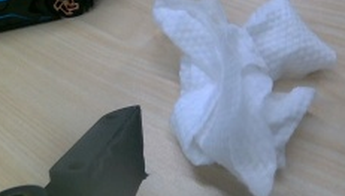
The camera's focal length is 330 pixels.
Camera distance of the wipe at <236, 83>?
A. 3.4 in
B. 4.9 in
B. 4.9 in
distance the wipe at <236, 83> and the spot at <41, 60>
A. 5.7 in
B. 3.7 in
A. 5.7 in
Estimate the distance that separates the spot at <2, 105> and the spot at <97, 18>.
A. 3.2 in
B. 1.7 in
A. 3.2 in
How far are the spot at <102, 38> and the spot at <94, 74> from each other?
A. 2.0 in
B. 1.3 in
B. 1.3 in
Along the viewing direction, how far away is the spot at <94, 74>?
A. 24.1 in
B. 8.0 in
C. 13.8 in
D. 4.6 in
B. 8.0 in
what depth is the spot at <2, 105> at
A. 8.1 in
B. 4.0 in
A. 8.1 in
please estimate depth for the spot at <102, 38>
A. 19.2 in
B. 4.0 in
C. 8.8 in
D. 1.8 in
C. 8.8 in
Which is the closer of the two, the spot at <69, 58> or the spot at <245, 130>?
A. the spot at <245, 130>
B. the spot at <69, 58>
A. the spot at <245, 130>
